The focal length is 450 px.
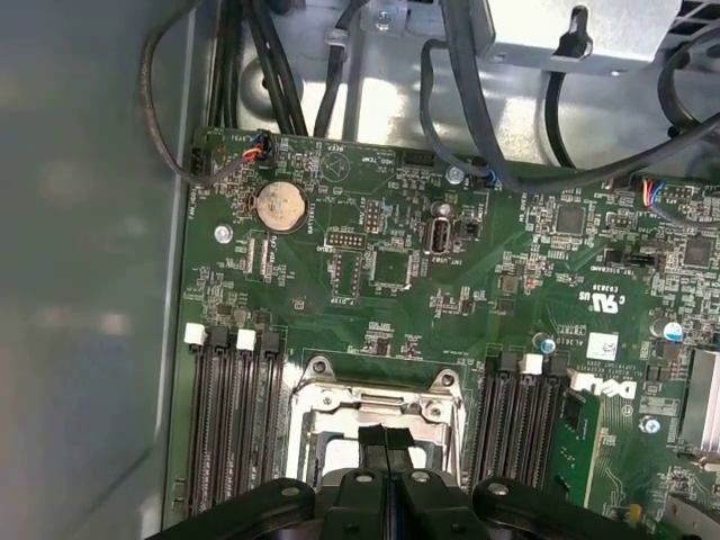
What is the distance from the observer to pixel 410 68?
201 mm

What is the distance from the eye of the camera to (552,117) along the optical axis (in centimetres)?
19.4

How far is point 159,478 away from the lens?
197 millimetres

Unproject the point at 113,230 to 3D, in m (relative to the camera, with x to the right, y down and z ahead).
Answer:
(-0.078, -0.014, 0.140)

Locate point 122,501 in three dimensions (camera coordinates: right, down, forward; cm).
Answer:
(-8.9, 8.4, 16.4)

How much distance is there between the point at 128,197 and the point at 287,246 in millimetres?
66

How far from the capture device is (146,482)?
184 millimetres

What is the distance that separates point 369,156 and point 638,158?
0.110 m

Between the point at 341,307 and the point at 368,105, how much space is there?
9.3cm

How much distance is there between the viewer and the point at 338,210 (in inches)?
7.54

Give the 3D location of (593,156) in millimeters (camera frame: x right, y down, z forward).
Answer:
(108, -55, 204)

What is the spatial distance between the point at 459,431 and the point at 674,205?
0.137 meters

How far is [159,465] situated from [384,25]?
8.64 inches

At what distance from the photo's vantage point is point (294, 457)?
19.6 cm

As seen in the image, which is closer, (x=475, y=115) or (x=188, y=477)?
(x=475, y=115)

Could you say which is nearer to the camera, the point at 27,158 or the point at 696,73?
the point at 27,158

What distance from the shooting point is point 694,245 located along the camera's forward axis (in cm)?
19.4

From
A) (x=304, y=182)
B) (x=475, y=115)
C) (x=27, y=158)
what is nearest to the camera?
(x=27, y=158)

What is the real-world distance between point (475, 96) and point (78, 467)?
0.162m

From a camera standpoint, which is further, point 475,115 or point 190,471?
point 190,471

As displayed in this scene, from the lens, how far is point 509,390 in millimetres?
193

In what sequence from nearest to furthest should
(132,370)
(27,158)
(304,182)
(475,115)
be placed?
(27,158), (475,115), (132,370), (304,182)

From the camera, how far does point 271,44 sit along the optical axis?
0.629ft
